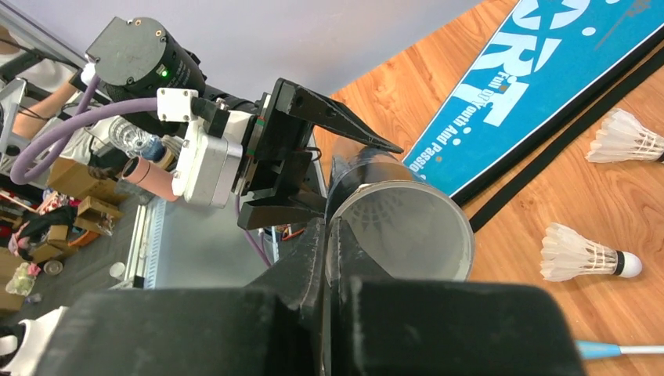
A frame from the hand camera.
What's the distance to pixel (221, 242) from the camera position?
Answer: 0.713 m.
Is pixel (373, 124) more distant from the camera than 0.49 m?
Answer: Yes.
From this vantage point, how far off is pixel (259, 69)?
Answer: 0.739 m.
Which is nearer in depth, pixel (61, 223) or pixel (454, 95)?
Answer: Pixel (454, 95).
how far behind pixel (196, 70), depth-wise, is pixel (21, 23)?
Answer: 0.310 m.
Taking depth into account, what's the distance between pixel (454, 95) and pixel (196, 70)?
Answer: 0.434 m.
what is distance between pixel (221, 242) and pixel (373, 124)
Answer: 0.400 m.
